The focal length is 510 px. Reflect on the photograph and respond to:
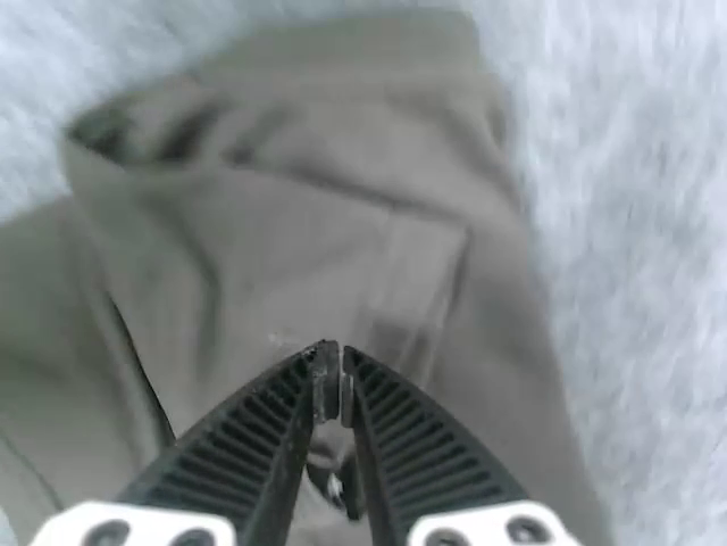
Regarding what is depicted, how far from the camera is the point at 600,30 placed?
5.75 inches

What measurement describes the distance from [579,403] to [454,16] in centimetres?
13.5

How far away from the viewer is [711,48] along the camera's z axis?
15.0 cm

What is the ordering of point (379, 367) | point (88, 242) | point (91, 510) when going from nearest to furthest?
point (91, 510) → point (379, 367) → point (88, 242)

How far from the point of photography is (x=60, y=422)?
15.8 centimetres

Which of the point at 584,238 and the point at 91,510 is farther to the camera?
the point at 584,238

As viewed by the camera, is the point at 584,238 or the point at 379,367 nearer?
the point at 379,367

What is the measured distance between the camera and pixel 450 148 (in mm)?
143

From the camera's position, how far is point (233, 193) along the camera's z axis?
0.458 ft

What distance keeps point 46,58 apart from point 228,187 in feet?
0.20

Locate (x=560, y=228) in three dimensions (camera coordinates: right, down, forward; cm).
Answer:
(5.9, -1.4, 16.3)

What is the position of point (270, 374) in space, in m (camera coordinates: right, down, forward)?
(-0.023, 0.023, 0.115)

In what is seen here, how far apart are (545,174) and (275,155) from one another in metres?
0.08

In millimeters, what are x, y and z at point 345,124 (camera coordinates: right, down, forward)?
(-8, -40, 139)

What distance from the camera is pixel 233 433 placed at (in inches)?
3.81

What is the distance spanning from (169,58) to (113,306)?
7.1 cm

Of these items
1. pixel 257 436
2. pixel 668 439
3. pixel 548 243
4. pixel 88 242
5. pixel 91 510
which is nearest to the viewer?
pixel 91 510

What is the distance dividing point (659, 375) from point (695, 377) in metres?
0.01

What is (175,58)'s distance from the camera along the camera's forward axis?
0.14 m

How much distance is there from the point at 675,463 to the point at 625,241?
9.5cm

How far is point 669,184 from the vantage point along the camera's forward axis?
0.530 feet

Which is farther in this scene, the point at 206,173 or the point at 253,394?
the point at 206,173

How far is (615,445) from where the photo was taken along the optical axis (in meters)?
0.19
